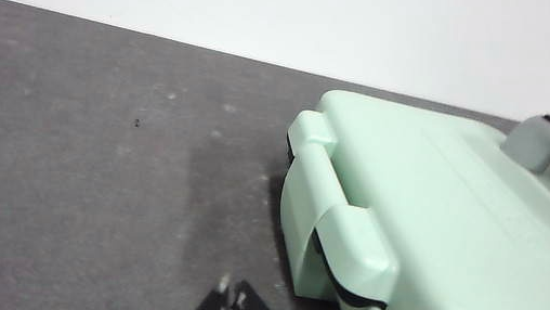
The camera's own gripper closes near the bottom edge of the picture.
Prompt: right of the claw: the lid?
A. Yes
B. No
Response: A. Yes

Prompt: From the fingertips, how far forward (along the gripper axis) is the lid?
A. 4 in
B. 8 in
Response: A. 4 in

